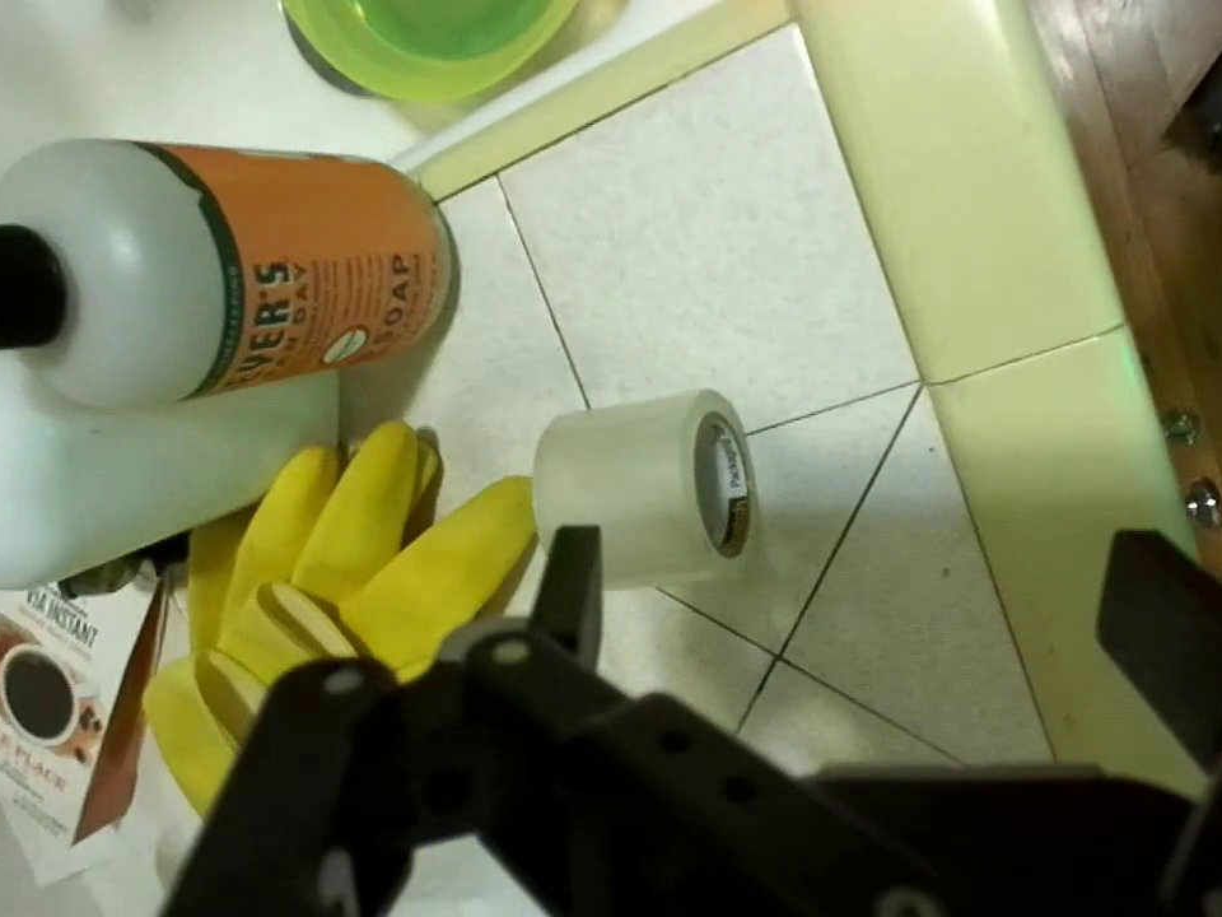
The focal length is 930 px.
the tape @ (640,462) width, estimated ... 7.0 centimeters
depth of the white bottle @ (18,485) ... 24.2 centimeters
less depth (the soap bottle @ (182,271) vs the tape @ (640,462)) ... The soap bottle
